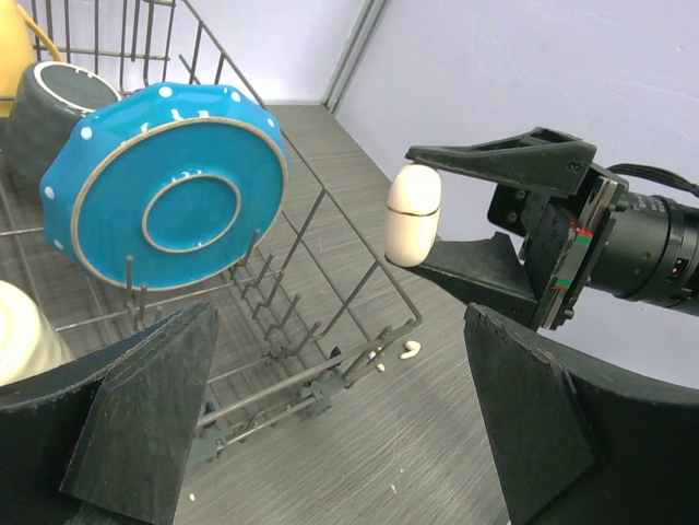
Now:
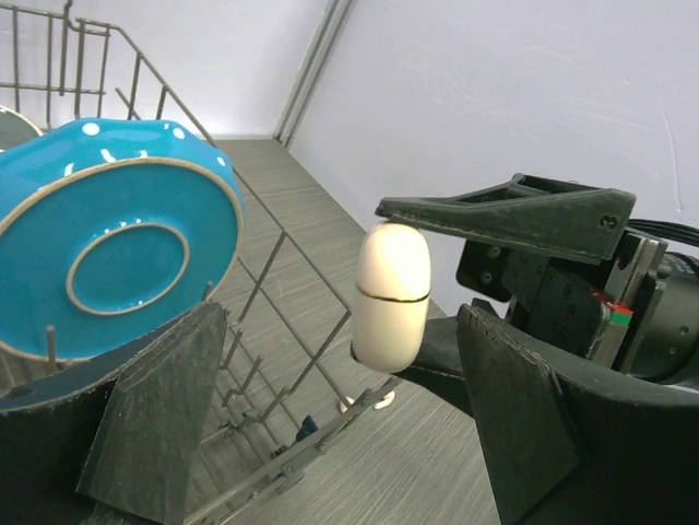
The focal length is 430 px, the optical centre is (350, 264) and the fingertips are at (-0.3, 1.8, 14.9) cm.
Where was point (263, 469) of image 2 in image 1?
[293, 379]
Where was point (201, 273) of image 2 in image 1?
[250, 222]
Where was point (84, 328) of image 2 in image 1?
[155, 262]
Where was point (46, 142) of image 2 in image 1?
[130, 103]
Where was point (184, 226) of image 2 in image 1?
[237, 179]
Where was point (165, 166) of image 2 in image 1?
[223, 125]
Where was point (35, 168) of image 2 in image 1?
[120, 125]
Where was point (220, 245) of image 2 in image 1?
[267, 198]
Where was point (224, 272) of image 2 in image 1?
[270, 223]
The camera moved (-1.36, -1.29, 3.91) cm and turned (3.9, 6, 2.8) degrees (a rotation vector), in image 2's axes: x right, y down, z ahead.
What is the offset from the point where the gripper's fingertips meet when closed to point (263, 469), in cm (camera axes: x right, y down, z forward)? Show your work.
Same point in image 1: (293, 379)
Lens distortion: small
Without the rotation = (293, 379) rotated by (-3.9, -6, -2.8) degrees = (251, 417)
Shift in y = 417 - 469 = -52 px
Pixels from centre = 417 - 264 = 153 px
Depth = (focal length * move down - pixels from centre * move ahead) / shift = (430 * (-1.29) - 153 * 3.91) / (-52) = (-554.7 - 598.23) / (-52) = -1152.93 / (-52) = 22.2 cm
Right of the camera = (x - centre x) * depth / focal length = (263 - 350) * 22.2 / 430 = -4.5 cm
Down from the camera = (y - centre y) * depth / focal length = (469 - 264) * 22.2 / 430 = 10.6 cm
Offset = (right, down, depth) - fingertips = (-4.5, 10.6, 22.2) - (-0.3, 1.8, 14.9) = (-4.2, 8.8, 7.3) cm
Would the fingertips close on that exact spot? no
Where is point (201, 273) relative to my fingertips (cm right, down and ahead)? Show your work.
Same point in image 1: (250, 222)
Lens distortion: small
Without the rotation = (250, 222) rotated by (-3.9, -6, -2.8) degrees = (200, 257)
Shift in y = 257 - 273 = -16 px
Pixels from centre = 257 - 264 = -7 px
Depth = (focal length * move down - pixels from centre * move ahead) / shift = (430 * (-1.29) - (-7) * 3.91) / (-16) = (-554.7 - (-27.37)) / (-16) = -527.33 / (-16) = 33.0 cm
Right of the camera = (x - centre x) * depth / focal length = (201 - 350) * 33.0 / 430 = -11.4 cm
Down from the camera = (y - centre y) * depth / focal length = (273 - 264) * 33.0 / 430 = 0.7 cm
Offset = (right, down, depth) - fingertips = (-11.4, 0.7, 33.0) - (-0.3, 1.8, 14.9) = (-11.1, -1.1, 18.1) cm
Would the fingertips close on that exact spot? no
